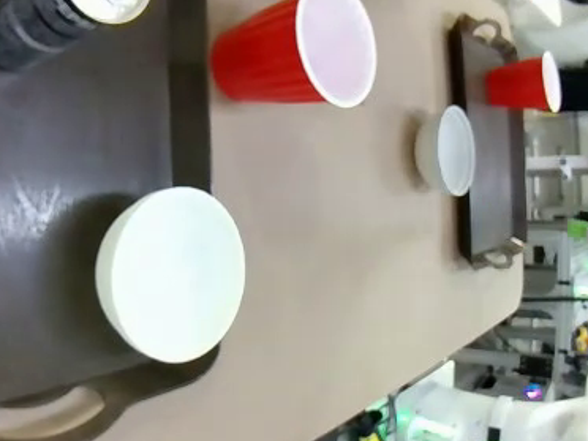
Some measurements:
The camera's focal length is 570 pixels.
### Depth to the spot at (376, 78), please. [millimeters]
651mm

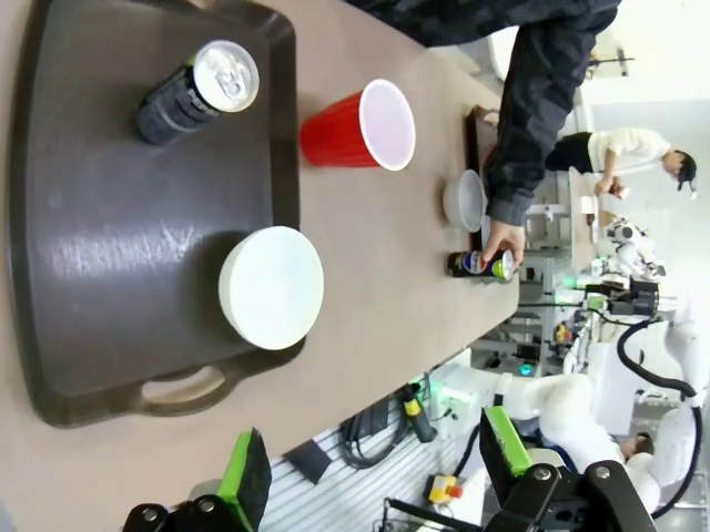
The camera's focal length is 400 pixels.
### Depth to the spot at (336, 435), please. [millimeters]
736mm

